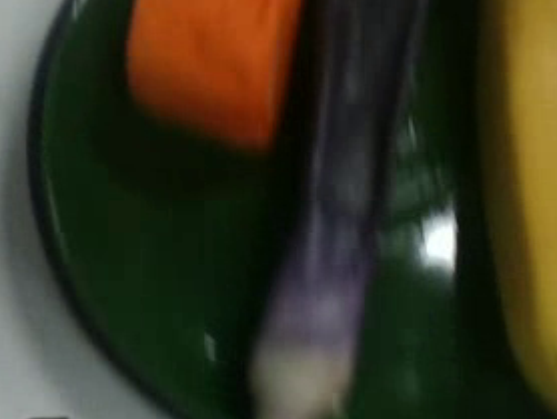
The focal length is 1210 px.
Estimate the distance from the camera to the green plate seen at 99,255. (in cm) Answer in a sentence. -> Looking through the camera, the green plate seen at 99,255 is about 37 cm away.
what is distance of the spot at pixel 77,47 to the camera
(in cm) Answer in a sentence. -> The range from the camera to the spot at pixel 77,47 is 39 cm.
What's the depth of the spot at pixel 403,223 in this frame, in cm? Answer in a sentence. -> The distance between the camera and the spot at pixel 403,223 comes out to 40 cm.
